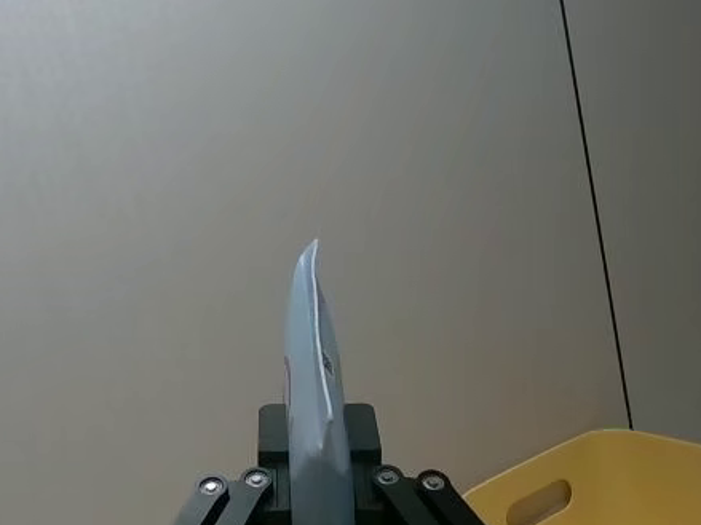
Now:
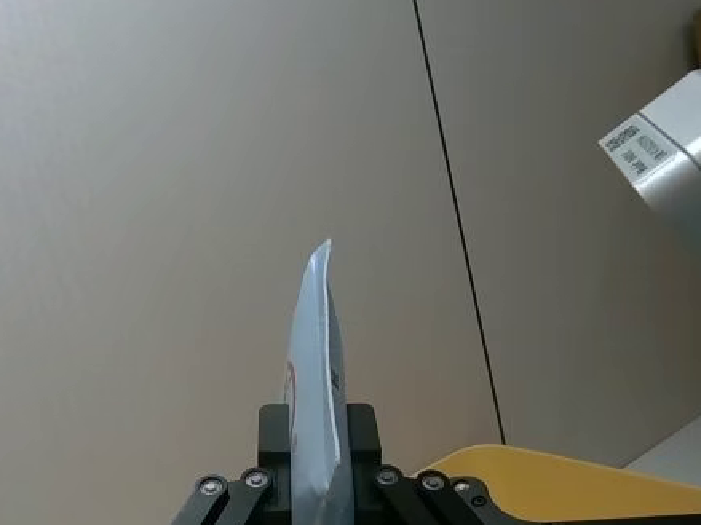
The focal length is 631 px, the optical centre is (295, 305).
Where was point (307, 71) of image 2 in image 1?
[442, 35]
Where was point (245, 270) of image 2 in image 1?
[375, 240]
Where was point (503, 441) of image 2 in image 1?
[630, 424]
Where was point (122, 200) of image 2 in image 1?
[259, 168]
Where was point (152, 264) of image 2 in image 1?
[287, 232]
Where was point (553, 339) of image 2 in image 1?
[687, 319]
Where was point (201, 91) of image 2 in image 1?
[337, 58]
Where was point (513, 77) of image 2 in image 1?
[656, 38]
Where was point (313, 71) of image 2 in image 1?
[448, 35]
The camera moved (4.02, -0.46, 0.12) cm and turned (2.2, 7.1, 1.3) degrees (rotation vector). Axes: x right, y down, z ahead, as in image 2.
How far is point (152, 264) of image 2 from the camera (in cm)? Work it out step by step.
Same point in image 1: (287, 232)
Lens distortion: small
Without the rotation = (287, 232) rotated by (-2.2, -7.1, -1.3) degrees = (207, 257)
Parallax in x = 207 − 152 = 55 px
Pixels from centre = 207 − 295 = -88 px
Depth = (focal length × move right − pixels from centre × move ahead) / parallax = (631 × 4.02 − (-88) × 0.12) / 55 = (2536.62 − (-10.56)) / 55 = 2547.18 / 55 = 46.3 cm
